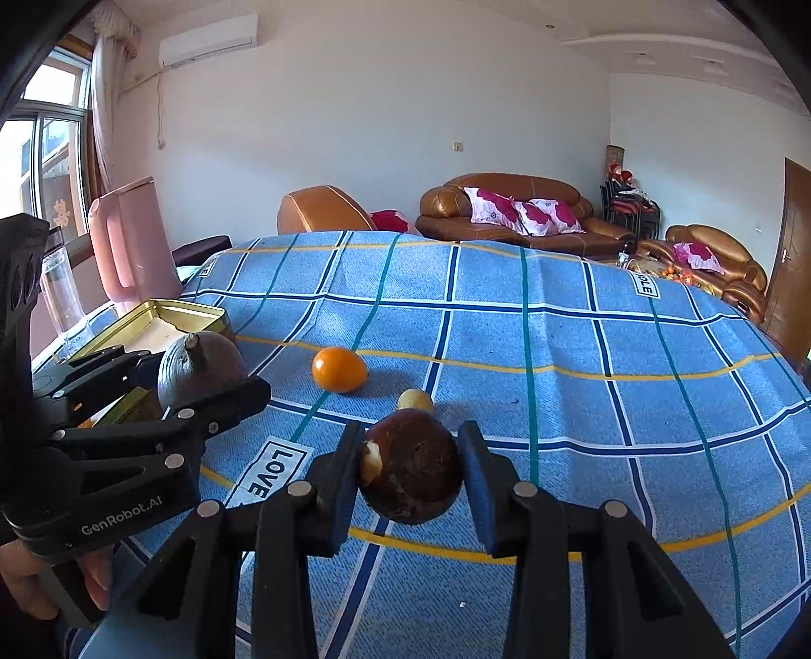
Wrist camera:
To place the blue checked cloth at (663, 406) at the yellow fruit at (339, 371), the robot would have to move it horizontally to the left in the image.
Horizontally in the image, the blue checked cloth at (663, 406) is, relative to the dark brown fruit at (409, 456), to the right.
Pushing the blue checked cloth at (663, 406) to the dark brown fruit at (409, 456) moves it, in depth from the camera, closer
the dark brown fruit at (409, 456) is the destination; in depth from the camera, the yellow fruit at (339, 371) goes closer
